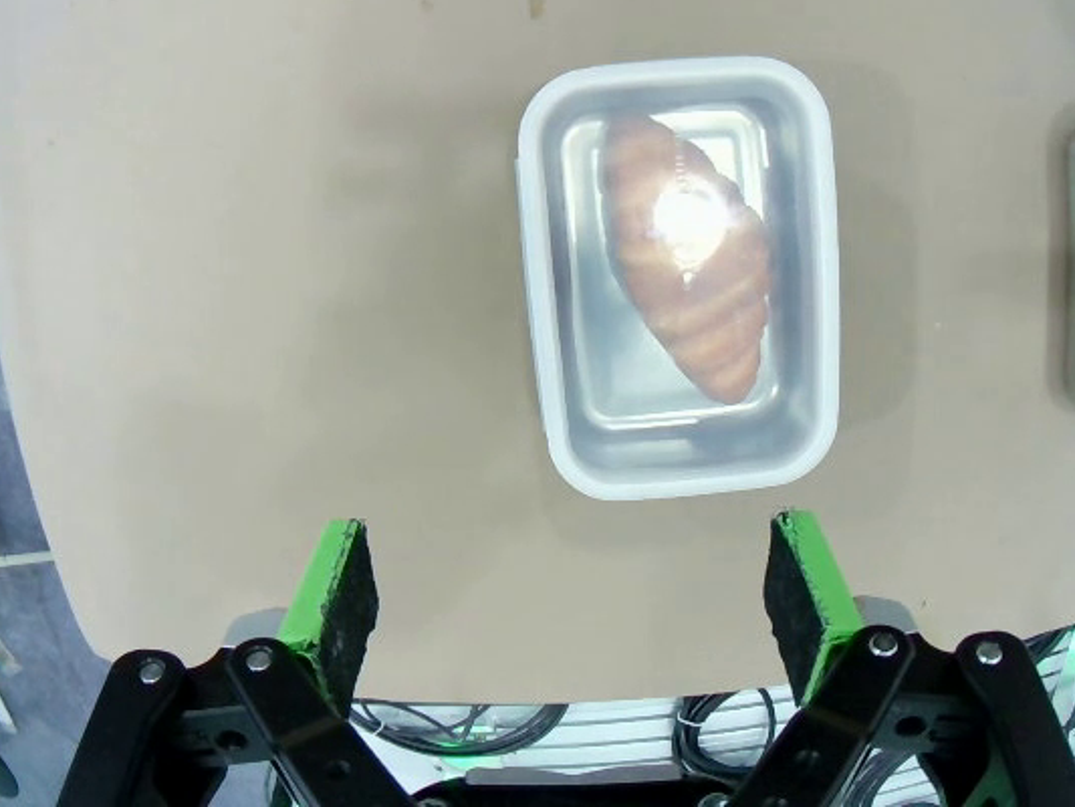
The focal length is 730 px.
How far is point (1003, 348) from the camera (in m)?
0.364
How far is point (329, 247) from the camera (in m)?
0.371
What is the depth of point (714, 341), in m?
0.333
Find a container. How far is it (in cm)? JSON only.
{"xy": [634, 432], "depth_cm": 38.6}
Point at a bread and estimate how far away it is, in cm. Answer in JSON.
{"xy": [688, 243], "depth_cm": 31.6}
